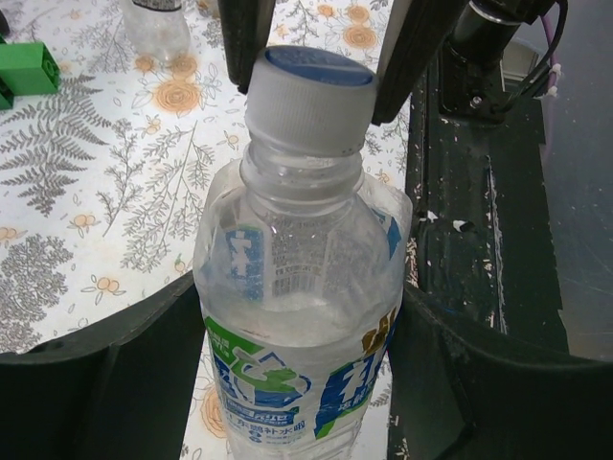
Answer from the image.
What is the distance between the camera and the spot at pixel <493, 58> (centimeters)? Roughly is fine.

41 cm.

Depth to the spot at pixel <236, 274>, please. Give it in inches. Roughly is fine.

4 in.

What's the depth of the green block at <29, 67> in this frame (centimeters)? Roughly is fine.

33 cm.

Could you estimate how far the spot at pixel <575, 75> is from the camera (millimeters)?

444 mm.

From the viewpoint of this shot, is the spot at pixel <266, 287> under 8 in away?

Yes.

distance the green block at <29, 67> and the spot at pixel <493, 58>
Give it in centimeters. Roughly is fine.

47 cm.

